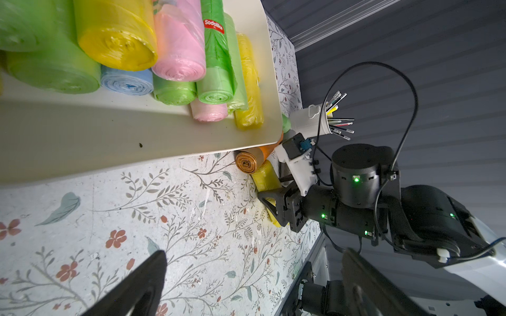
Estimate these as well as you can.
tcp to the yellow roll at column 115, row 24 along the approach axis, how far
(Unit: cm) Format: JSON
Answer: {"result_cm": 7.9}
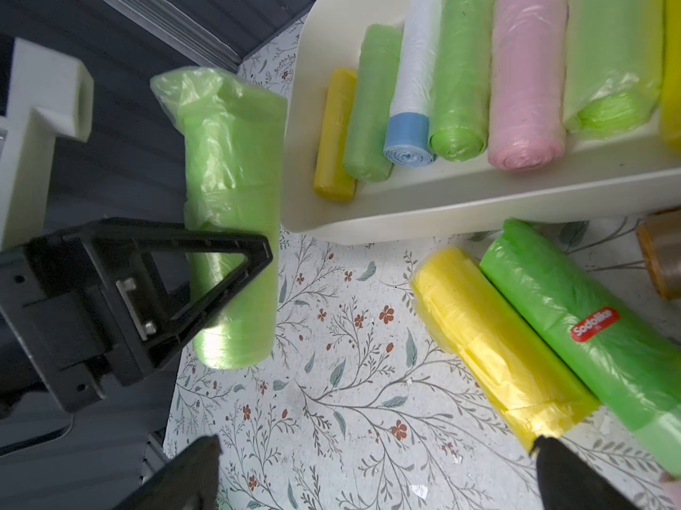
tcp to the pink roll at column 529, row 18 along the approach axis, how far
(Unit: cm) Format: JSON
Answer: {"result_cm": 20.6}
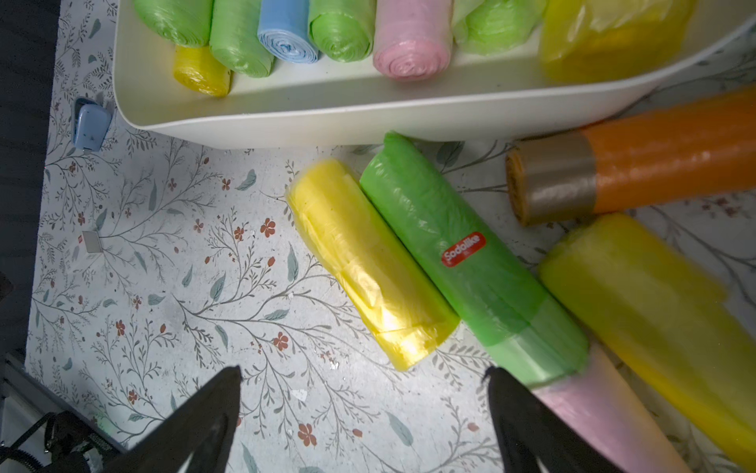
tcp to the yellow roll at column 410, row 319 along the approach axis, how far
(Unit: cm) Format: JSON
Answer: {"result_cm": 5.0}
